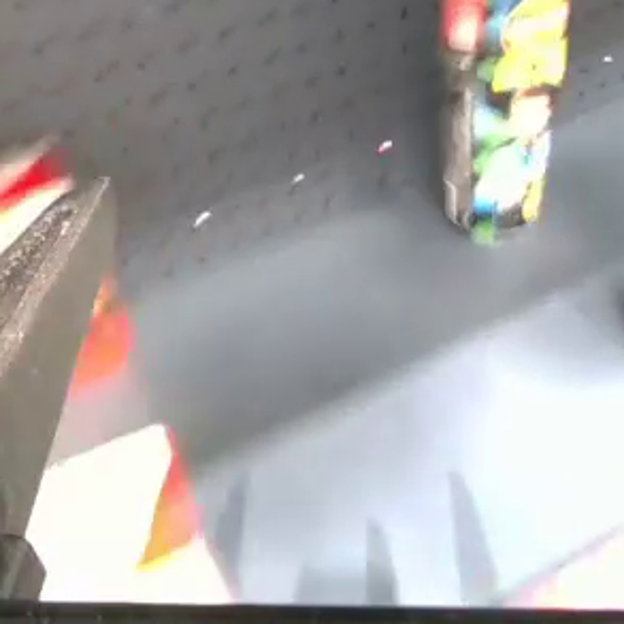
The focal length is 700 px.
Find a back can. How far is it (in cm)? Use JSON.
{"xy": [507, 71], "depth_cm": 41.2}
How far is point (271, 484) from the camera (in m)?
0.37
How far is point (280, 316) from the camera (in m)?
0.46
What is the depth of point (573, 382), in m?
0.41
